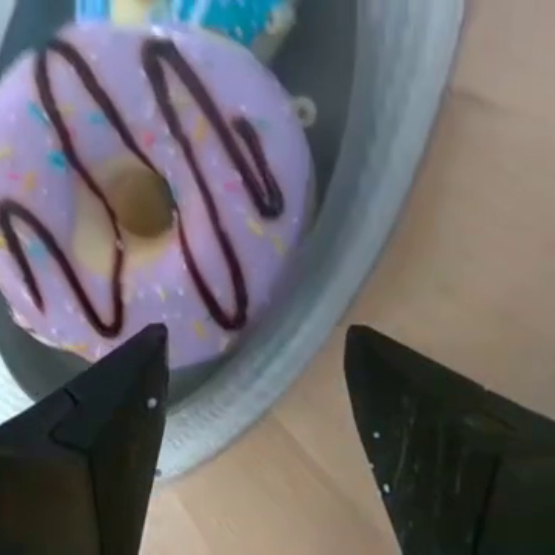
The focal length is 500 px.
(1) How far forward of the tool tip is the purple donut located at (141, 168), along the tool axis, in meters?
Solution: 0.015 meters
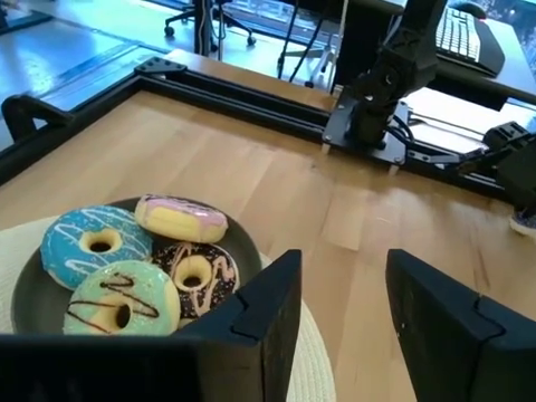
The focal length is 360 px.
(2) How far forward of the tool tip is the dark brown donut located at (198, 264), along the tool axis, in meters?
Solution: 0.183 meters
